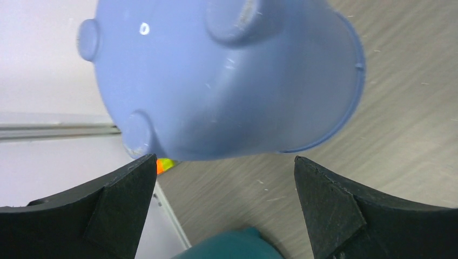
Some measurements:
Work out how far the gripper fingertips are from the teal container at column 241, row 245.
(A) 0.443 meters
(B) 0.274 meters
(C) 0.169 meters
(B)
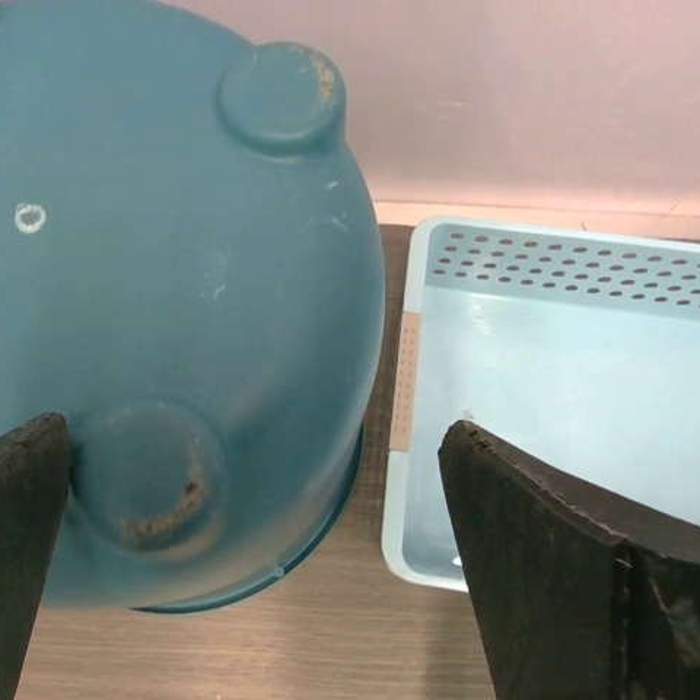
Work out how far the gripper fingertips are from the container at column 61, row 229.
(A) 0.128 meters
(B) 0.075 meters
(B)
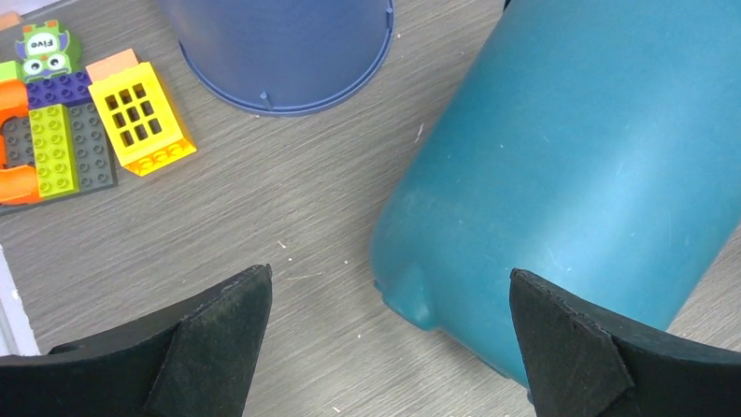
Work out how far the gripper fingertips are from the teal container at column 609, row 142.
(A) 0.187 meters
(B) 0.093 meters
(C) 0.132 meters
(C)
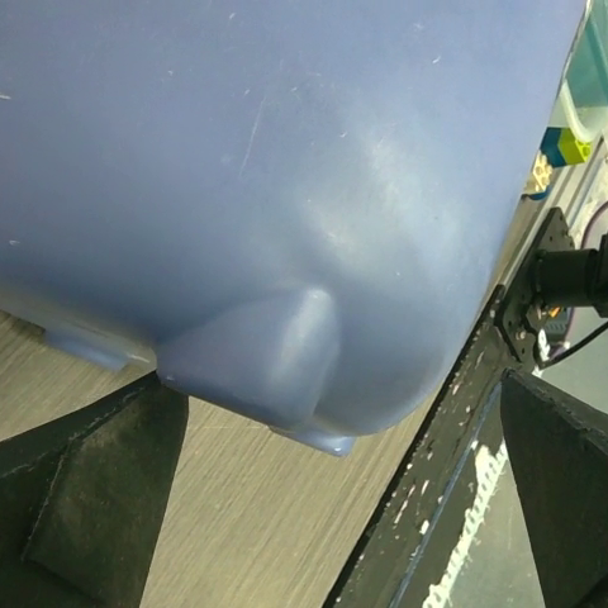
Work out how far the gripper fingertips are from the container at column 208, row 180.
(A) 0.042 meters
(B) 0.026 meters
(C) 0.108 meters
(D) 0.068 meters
(D)
